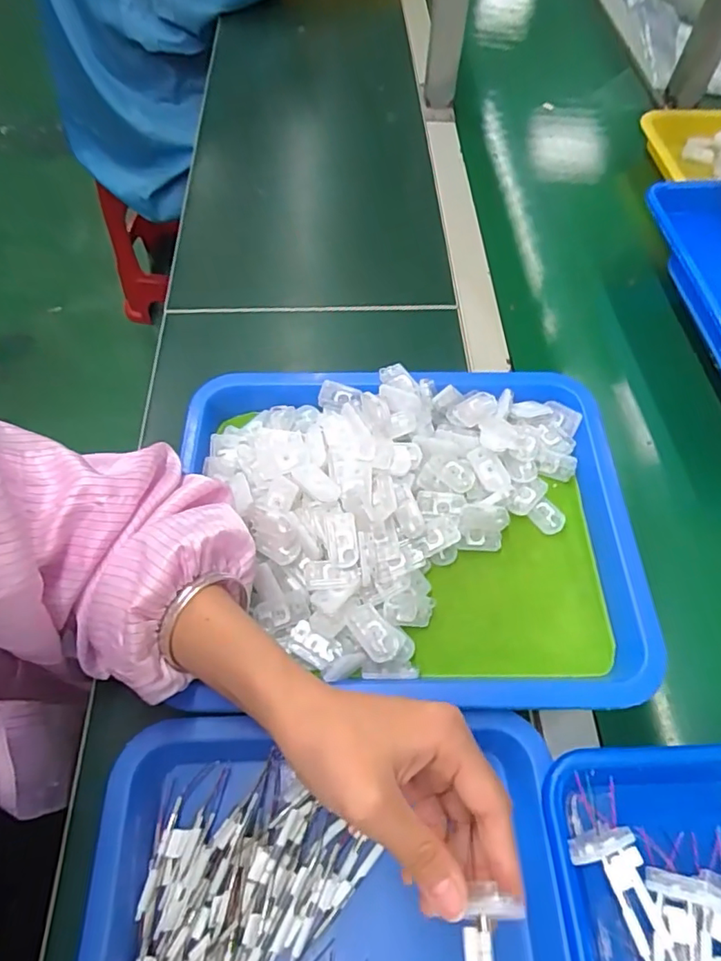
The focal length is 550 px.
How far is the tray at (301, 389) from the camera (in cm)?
39.9
